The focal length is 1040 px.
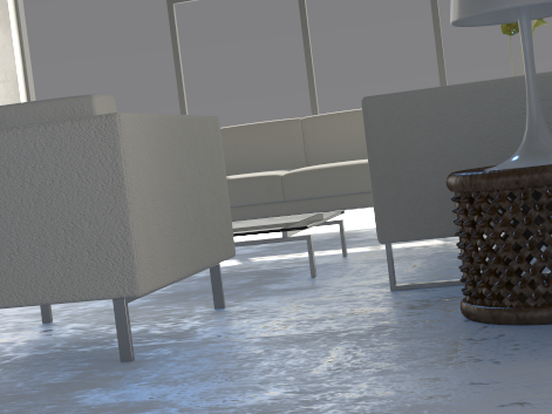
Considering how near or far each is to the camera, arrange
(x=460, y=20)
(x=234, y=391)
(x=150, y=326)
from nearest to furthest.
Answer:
(x=234, y=391) → (x=460, y=20) → (x=150, y=326)

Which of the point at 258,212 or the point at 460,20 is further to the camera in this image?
the point at 258,212

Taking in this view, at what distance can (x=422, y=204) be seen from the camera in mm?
3064

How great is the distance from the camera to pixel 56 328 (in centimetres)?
320

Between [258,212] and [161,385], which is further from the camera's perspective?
[258,212]

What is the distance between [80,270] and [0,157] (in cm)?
34

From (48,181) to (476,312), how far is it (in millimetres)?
1062

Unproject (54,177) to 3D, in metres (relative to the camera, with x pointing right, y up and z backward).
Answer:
(-0.53, 0.07, -2.48)

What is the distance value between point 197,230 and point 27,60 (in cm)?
580

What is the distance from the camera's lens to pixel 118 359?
253 centimetres

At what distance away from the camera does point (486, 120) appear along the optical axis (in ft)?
9.85

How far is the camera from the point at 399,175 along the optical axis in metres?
3.08

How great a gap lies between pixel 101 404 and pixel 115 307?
1.51 ft

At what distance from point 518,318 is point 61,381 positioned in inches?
40.9

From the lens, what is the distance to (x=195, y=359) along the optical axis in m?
2.42

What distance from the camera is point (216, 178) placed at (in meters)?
3.10

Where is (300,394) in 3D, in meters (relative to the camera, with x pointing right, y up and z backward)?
(0.05, -0.35, -1.93)

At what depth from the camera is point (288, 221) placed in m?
4.12

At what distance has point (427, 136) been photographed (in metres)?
3.05

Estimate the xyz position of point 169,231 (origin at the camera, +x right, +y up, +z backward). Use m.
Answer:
(-0.27, -0.06, -2.67)

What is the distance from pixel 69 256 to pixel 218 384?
584 millimetres

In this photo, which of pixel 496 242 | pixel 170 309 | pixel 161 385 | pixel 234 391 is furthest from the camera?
pixel 170 309
